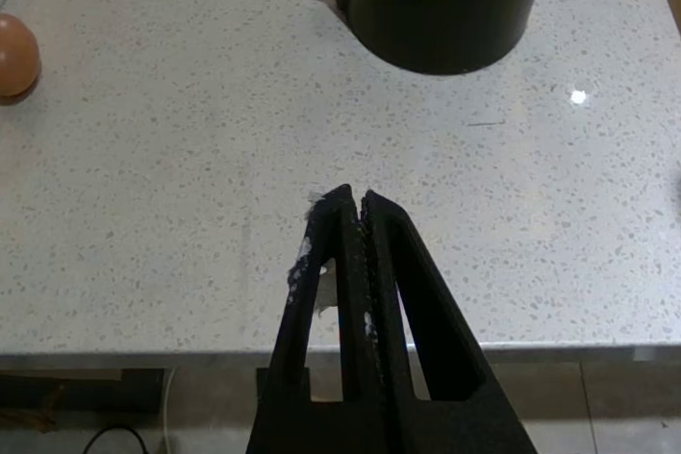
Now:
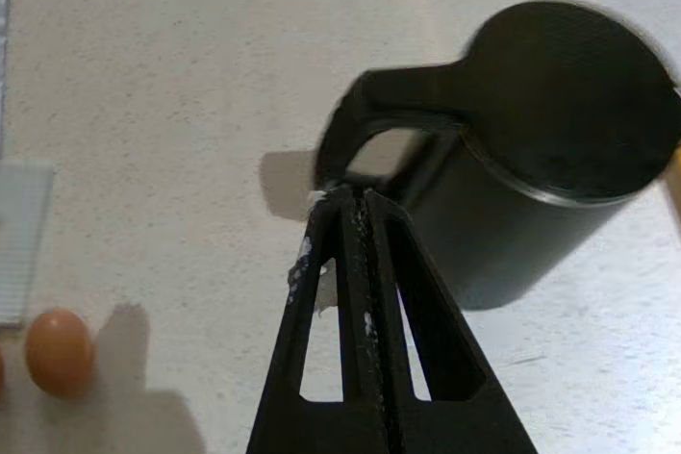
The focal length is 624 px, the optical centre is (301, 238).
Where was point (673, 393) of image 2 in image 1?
[650, 172]
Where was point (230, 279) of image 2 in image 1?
[187, 27]
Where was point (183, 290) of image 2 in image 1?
[139, 32]
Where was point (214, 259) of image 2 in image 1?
[175, 10]
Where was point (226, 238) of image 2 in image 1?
out of view
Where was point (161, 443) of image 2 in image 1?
[86, 153]
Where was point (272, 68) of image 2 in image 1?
out of view
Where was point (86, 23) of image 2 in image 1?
out of view
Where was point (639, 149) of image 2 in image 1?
out of view
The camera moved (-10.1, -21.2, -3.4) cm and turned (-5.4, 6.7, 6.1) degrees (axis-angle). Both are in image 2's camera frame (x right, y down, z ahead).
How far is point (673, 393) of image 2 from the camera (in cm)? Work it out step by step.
In image 1: (650, 172)
Lens distortion: small
With the camera's turn undone = (650, 172) rotated by (5.4, -6.7, -6.1) degrees = (553, 85)
Parallax in y = 85 - 393 = -308 px
Pixels from centre = 85 - 238 = -153 px
Depth = (focal length × move down - pixels from centre × move ahead) / parallax = (624 × (-21.2) - (-153) × (-3.4)) / (-308) = (-13228.8 - 520.2) / (-308) = -13749 / (-308) = 44.6 cm
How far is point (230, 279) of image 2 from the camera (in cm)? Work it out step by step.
In image 1: (187, 27)
Lens distortion: small
With the camera's turn undone = (187, 27) rotated by (5.4, -6.7, -6.1) degrees = (77, -30)
Parallax in y = -30 - 279 = -309 px
Pixels from centre = -30 - 238 = -268 px
Depth = (focal length × move down - pixels from centre × move ahead) / parallax = (624 × (-21.2) - (-268) × (-3.4)) / (-309) = (-13228.8 - 911.2) / (-309) = -14140 / (-309) = 45.8 cm
